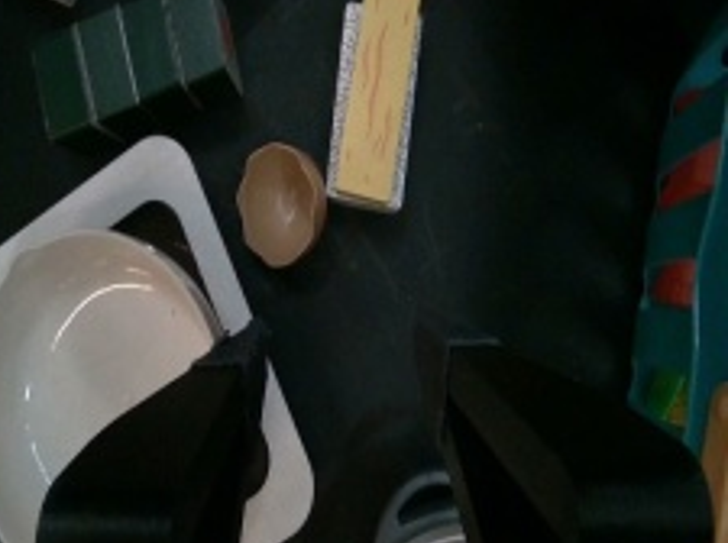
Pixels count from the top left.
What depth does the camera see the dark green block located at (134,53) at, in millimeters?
233 mm, roughly.
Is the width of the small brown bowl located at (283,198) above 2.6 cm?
yes
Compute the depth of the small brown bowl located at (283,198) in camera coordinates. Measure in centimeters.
It's about 24.6 cm away.
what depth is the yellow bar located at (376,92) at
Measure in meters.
Close to 0.232 m.
